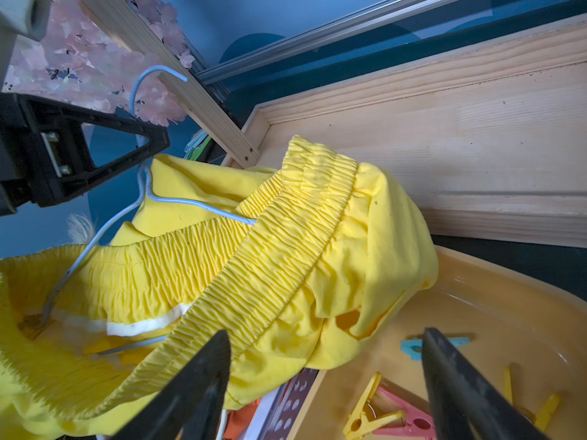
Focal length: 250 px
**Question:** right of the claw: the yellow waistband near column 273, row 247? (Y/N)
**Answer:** N

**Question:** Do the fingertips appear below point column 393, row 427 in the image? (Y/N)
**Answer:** N

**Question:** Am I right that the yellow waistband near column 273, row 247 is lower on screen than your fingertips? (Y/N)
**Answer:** N

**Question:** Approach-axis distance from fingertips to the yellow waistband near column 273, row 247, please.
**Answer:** approx. 6.7 centimetres

